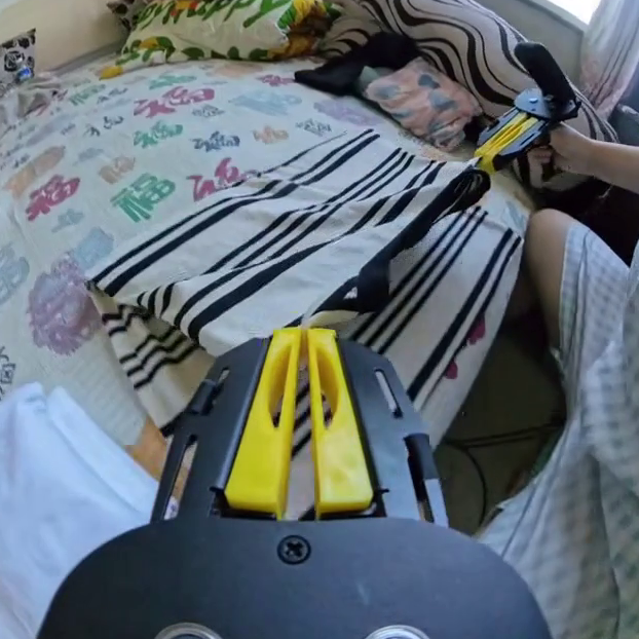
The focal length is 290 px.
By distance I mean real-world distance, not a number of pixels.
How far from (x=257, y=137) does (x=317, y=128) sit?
0.137 m

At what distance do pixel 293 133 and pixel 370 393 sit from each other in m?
0.596

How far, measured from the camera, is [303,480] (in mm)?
247

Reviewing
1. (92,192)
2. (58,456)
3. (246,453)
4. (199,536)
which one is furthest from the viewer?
(92,192)

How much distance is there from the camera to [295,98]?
62.1 cm

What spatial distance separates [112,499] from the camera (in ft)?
0.508

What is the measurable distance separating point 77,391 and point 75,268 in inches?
7.29

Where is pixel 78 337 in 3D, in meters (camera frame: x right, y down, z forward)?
(-0.294, 0.021, 0.276)

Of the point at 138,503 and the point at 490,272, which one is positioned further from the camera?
the point at 490,272

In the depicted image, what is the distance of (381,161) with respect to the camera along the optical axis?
505mm

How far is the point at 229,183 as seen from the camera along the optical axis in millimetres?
417

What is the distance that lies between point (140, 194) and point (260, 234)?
0.782 feet

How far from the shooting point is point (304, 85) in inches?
26.80

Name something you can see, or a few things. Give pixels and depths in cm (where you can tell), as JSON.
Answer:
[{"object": "t-shirt", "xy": [257, 216], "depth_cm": 37.9}, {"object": "bed", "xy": [10, 231]}]

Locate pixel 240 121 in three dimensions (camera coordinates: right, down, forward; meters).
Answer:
(-0.164, -0.429, 0.524)

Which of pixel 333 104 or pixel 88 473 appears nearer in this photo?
pixel 88 473

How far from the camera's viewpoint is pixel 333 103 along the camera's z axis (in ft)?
2.077

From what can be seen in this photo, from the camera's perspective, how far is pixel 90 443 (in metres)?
0.202
